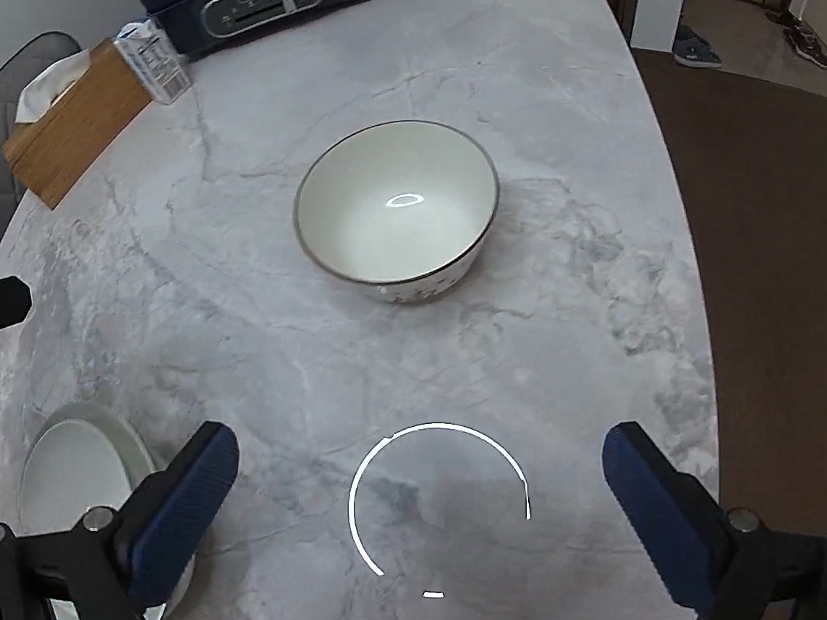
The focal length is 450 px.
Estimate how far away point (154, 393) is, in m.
0.276
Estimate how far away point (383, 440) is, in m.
0.243
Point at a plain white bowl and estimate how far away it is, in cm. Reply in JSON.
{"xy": [395, 210], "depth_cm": 29.0}
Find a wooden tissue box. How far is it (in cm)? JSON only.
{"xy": [53, 150], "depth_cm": 37.1}
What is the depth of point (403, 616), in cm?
19.6
